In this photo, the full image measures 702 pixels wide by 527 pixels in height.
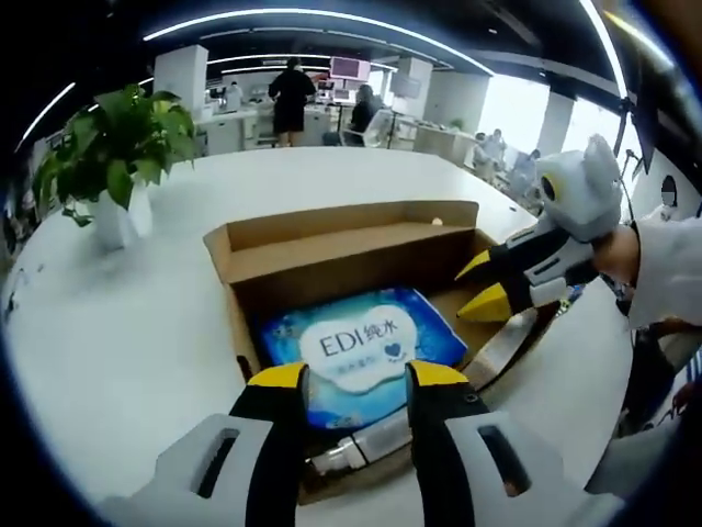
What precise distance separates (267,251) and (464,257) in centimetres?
25.1

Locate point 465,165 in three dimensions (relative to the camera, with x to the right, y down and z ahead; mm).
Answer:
(1991, -1803, 3745)

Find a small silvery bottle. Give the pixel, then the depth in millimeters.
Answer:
(366,439), 129 millimeters

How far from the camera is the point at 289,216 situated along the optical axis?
1.010 feet

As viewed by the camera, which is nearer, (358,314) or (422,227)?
(358,314)

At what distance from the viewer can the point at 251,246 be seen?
11.44 inches

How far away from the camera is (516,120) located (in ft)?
10.794

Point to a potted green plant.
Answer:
(115, 166)

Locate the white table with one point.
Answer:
(121, 329)

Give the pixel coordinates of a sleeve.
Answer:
[675,269]

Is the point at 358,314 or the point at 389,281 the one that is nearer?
the point at 358,314

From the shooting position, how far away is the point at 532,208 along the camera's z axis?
8.356ft

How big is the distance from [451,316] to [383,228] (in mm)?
161

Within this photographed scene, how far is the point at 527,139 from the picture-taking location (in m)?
3.230

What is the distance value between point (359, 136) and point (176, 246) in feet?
8.274

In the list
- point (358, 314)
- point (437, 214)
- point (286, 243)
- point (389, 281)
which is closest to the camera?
point (358, 314)

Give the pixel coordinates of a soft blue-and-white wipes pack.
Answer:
(362, 346)

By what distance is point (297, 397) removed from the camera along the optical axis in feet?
0.229

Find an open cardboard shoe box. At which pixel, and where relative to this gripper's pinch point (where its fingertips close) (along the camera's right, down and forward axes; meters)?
(329, 258), offset (-0.022, -0.053, 0.067)

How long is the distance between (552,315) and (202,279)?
0.430 meters

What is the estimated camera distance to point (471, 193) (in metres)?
0.668

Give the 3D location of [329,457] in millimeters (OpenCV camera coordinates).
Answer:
(-21, 137, 118)

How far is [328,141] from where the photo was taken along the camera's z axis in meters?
2.530
